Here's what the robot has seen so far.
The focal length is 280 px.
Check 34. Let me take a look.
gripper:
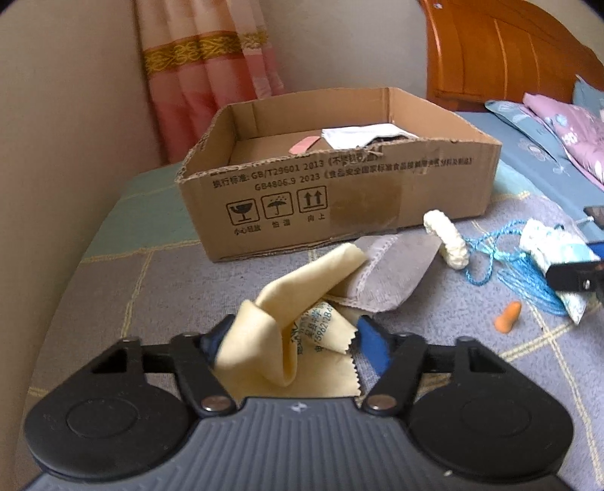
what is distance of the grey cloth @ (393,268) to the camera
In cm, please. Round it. 16
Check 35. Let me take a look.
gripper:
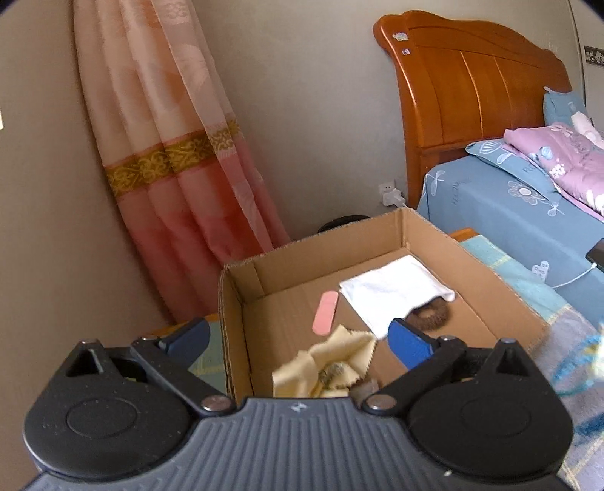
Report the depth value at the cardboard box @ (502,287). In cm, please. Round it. 20
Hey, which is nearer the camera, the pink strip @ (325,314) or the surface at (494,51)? pink strip @ (325,314)
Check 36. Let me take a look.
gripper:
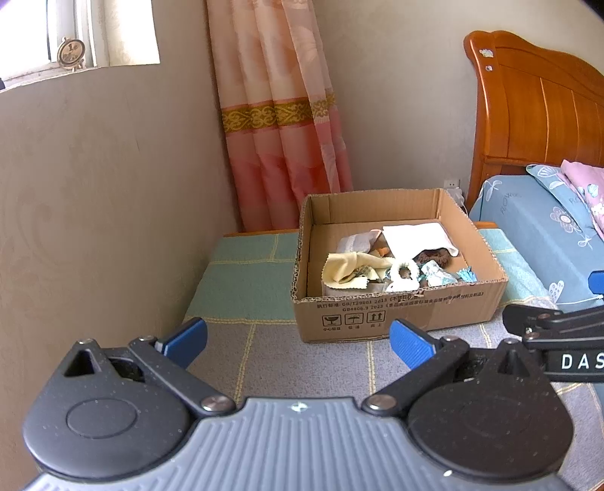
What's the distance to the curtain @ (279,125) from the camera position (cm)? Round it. 65
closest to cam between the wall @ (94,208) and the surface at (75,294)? surface at (75,294)
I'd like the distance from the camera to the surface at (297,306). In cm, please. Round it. 28
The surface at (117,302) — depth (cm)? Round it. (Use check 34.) 20
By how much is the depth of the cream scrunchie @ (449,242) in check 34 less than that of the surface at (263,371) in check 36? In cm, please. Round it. 14
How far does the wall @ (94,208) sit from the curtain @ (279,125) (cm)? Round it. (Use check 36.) 52
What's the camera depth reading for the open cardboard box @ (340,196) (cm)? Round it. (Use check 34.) 19
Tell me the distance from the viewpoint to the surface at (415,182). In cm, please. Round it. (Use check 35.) 99
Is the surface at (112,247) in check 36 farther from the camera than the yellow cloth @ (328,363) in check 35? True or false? True
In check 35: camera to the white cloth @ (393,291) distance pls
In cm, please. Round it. 30
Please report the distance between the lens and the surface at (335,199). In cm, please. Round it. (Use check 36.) 48
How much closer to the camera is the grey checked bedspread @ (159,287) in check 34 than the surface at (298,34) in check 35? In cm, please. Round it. 54
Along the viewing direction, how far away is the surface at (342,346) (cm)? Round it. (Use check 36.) 32
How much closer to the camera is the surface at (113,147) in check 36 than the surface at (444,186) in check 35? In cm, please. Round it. 57
